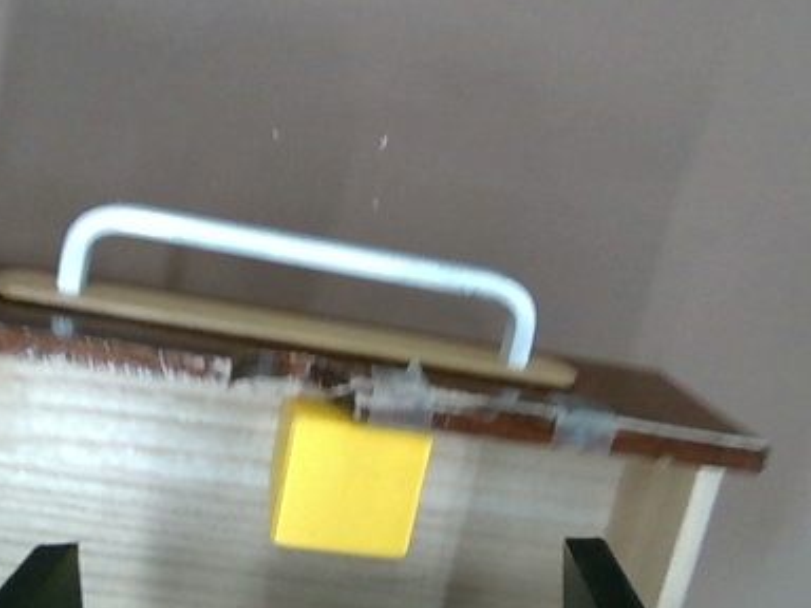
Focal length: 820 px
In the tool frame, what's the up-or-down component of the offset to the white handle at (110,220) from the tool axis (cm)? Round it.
Up 6 centimeters.

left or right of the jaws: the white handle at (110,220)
Left.

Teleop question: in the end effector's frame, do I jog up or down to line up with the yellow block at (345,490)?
Down.

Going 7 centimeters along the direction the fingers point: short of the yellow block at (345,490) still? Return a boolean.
True

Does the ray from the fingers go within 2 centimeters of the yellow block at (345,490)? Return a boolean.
False

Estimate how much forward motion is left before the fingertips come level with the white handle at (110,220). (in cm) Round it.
11 centimeters.

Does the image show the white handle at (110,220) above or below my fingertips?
Above.

